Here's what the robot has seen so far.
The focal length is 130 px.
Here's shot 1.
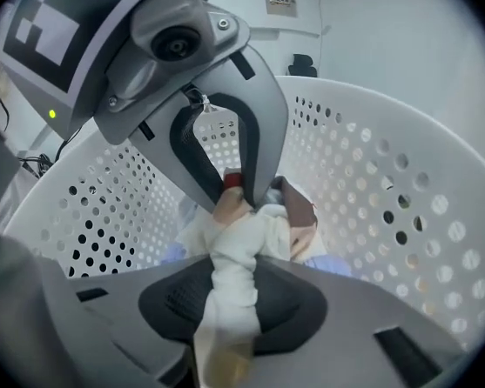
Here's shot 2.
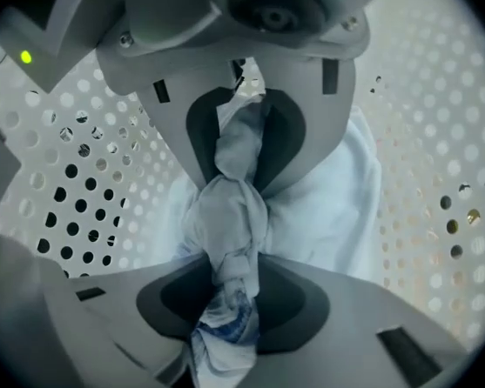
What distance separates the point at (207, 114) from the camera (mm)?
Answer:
59 millimeters
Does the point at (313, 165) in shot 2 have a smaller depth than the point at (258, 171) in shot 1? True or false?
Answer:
True
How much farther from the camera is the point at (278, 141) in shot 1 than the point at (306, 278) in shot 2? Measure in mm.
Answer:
24 millimeters
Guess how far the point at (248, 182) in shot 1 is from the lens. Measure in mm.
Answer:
109 millimeters
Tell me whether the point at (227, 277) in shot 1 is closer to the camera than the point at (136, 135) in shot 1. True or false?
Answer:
False
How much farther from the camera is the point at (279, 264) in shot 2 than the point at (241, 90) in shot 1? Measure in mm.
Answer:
21 millimeters
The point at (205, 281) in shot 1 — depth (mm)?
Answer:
87 millimeters
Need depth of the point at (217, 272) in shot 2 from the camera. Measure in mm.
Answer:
88 millimeters
